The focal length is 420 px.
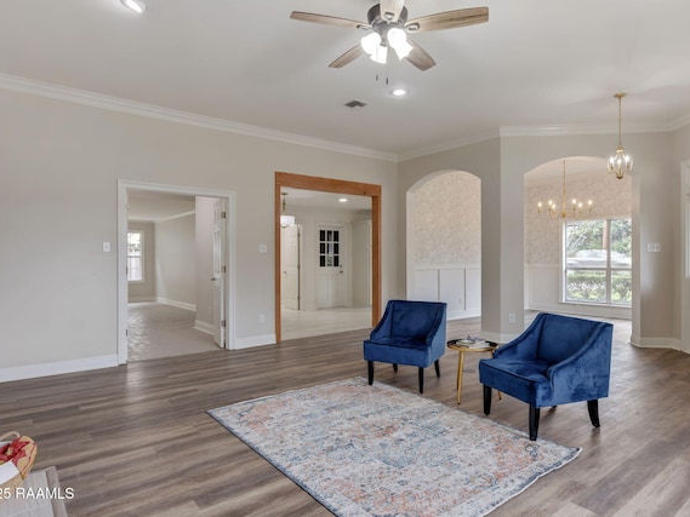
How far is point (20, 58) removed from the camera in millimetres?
3917

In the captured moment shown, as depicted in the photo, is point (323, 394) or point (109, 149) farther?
point (109, 149)

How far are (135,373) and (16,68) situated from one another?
323cm

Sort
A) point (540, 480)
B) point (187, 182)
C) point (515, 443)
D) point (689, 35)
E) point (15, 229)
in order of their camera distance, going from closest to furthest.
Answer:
point (540, 480)
point (515, 443)
point (689, 35)
point (15, 229)
point (187, 182)

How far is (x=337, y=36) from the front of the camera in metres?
3.45

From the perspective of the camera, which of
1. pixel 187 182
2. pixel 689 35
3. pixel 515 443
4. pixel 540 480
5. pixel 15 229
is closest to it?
pixel 540 480

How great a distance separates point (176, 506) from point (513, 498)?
5.71 feet

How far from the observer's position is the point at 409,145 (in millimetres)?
6873

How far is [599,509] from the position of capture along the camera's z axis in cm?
209

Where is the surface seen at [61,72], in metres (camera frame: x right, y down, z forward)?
(-2.75, -1.81, 4.17)

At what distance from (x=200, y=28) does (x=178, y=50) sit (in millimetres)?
459

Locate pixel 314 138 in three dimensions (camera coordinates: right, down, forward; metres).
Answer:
(-0.45, -1.81, 6.43)

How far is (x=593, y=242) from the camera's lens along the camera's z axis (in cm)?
886

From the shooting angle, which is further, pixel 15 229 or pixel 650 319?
pixel 650 319

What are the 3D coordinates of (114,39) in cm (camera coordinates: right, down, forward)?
(-189, -180, 353)

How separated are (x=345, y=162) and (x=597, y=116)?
359 centimetres

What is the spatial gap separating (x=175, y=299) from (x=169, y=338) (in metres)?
5.34

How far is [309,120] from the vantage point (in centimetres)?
558

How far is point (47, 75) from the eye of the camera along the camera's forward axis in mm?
4272

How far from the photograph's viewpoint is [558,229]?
9.31 m

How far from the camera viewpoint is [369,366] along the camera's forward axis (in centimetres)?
413

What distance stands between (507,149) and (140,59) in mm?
4601

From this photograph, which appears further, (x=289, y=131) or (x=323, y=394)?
(x=289, y=131)
